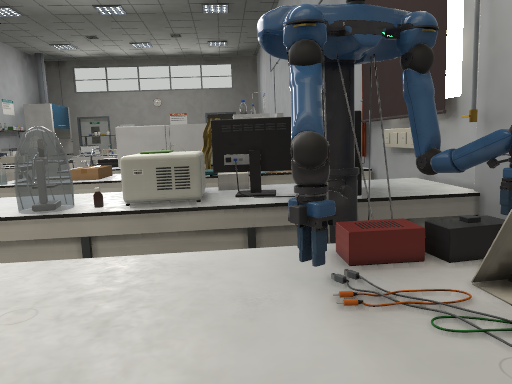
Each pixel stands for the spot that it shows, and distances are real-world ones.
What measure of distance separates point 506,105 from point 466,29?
0.59 meters

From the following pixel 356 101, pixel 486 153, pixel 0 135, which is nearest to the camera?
pixel 486 153

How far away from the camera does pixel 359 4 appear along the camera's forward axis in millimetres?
1326

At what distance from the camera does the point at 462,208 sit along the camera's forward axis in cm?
202.2

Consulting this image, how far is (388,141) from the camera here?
3.08 metres

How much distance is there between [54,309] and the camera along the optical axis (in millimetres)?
786

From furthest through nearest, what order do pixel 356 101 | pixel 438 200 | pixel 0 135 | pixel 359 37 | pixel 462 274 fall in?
pixel 0 135
pixel 356 101
pixel 438 200
pixel 359 37
pixel 462 274

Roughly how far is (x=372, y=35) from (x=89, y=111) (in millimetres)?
14290

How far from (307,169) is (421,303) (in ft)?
1.07

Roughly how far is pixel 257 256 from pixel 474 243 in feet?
1.77

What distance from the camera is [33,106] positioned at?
39.324 ft

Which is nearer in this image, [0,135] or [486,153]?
[486,153]

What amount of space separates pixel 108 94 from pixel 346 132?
13948 mm

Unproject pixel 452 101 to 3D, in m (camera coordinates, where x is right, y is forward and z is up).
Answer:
(1.128, 2.300, 0.519)

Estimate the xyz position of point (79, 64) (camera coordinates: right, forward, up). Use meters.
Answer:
(-6.061, 13.764, 4.378)

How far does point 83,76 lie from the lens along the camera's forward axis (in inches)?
547.28

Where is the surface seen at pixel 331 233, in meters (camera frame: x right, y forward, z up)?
(0.298, 1.581, -0.164)

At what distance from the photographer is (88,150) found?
1045.7 centimetres

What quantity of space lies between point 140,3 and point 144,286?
875.3cm

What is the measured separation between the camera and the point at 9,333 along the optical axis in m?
0.69

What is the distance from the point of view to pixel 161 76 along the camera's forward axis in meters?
14.11

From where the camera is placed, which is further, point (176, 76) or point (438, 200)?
point (176, 76)

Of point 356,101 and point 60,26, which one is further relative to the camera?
point 60,26
